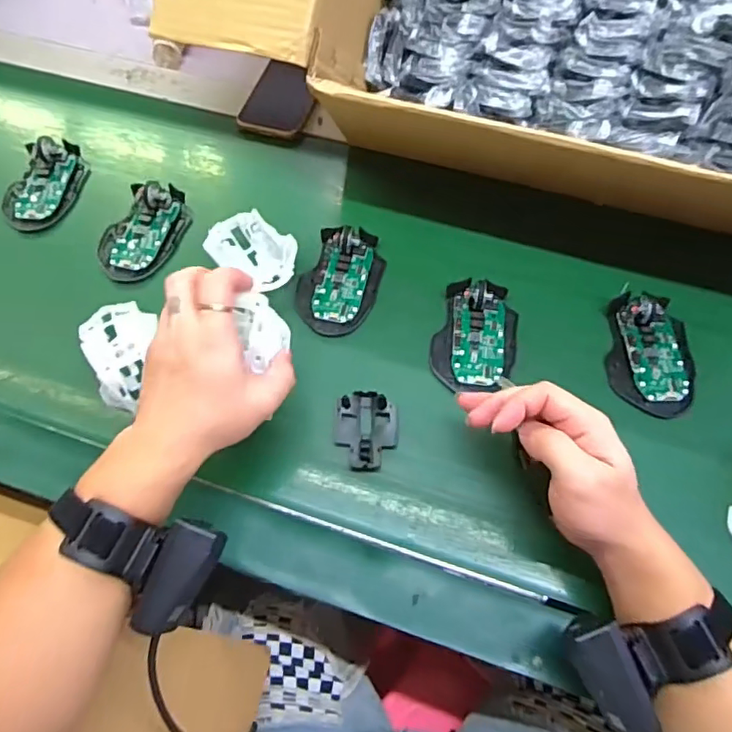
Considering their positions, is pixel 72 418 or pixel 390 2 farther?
pixel 390 2

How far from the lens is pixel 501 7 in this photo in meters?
0.524

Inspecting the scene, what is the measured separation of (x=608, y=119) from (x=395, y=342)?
0.302 m

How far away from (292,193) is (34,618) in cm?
44.5

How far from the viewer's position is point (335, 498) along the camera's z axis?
45.1cm

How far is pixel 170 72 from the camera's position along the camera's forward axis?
2.200 ft

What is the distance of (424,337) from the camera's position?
50.8 cm

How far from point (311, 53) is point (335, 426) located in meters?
0.303

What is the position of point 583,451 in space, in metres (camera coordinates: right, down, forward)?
(0.142, 0.055, 0.360)

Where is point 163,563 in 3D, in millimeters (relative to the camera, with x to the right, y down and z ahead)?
(-127, 124, 347)

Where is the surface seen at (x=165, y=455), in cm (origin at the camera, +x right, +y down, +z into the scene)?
(-12.9, 5.8, 35.6)

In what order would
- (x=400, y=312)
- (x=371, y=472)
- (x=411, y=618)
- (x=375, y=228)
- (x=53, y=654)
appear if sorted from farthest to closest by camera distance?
(x=375, y=228), (x=400, y=312), (x=371, y=472), (x=411, y=618), (x=53, y=654)

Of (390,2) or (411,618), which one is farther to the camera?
(390,2)

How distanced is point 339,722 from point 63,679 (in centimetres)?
29.6

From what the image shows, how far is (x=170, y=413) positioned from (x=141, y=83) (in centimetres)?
49.3

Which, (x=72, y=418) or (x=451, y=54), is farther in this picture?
(x=451, y=54)

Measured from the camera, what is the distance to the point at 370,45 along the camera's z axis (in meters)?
0.556

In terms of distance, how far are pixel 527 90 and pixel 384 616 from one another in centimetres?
49.4

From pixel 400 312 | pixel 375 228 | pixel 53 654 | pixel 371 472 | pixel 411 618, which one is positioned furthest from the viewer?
pixel 375 228

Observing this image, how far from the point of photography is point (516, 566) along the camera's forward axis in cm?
42.5

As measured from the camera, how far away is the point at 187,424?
1.190 ft

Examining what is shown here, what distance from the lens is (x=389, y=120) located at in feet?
1.688

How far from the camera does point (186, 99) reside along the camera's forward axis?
0.656 m
